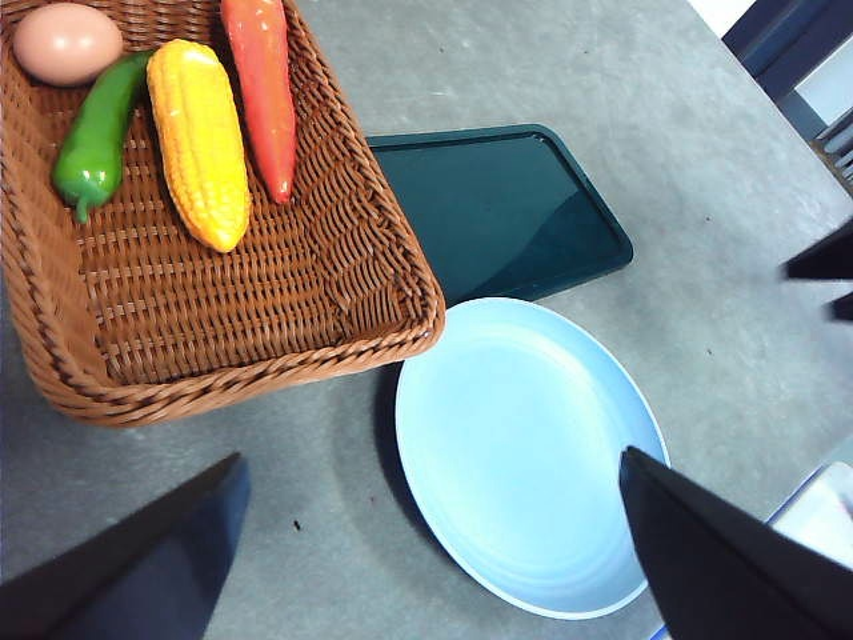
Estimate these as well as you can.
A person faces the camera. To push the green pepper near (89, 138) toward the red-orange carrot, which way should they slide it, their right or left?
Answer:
left
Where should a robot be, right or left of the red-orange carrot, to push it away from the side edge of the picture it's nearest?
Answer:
left
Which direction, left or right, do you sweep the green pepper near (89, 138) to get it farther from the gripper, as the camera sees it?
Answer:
left
